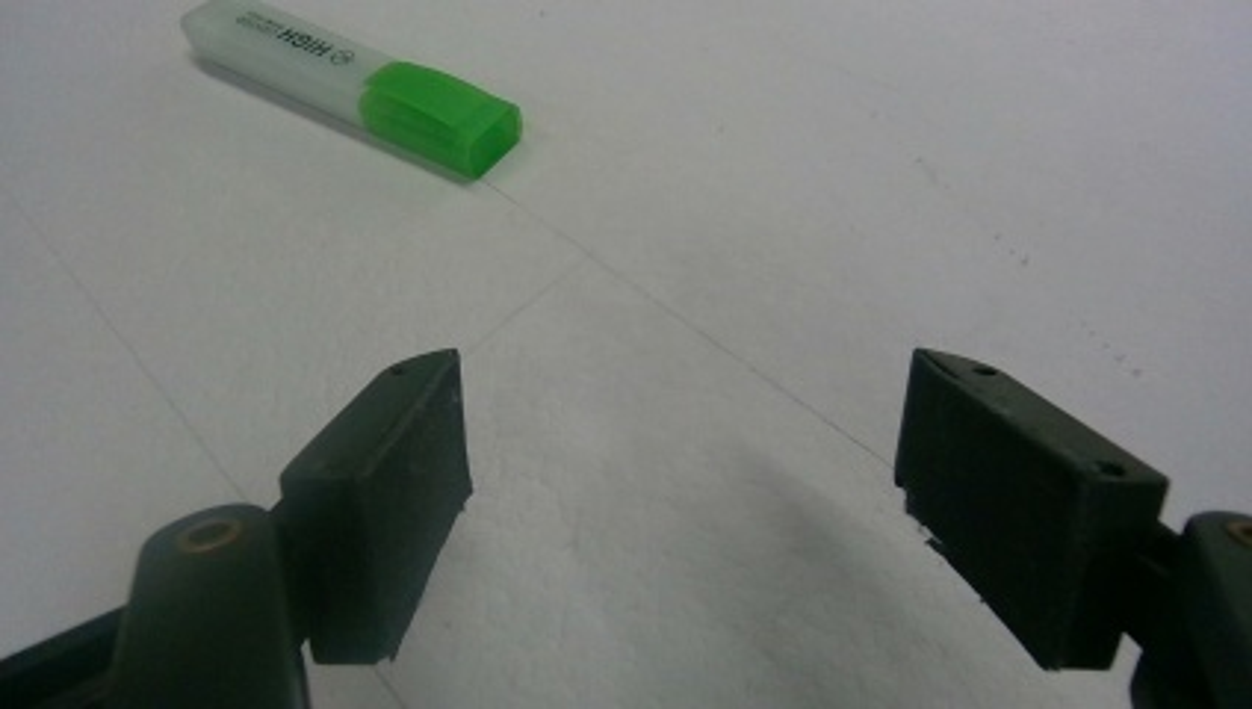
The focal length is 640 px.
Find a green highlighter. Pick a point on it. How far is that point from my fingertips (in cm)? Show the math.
Where the fingertips would meet: pixel (675, 391), depth ~ 11.2 cm
Green highlighter: pixel (429, 110), depth ~ 17.2 cm
Forward = object depth - fingertip depth = 17.2 - 11.2 = 6.0 cm
Right of the fingertips ~ -6.1 cm
Down from the fingertips ~ -7.2 cm
Straight-line distance = sqrt(forward**2 + right**2 + down**2) = sqrt(6.0**2 + (-6.1)**2 + (-7.2)**2) = 11.2 cm
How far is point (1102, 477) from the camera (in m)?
0.065
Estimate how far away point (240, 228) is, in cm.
17.0
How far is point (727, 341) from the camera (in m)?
0.150
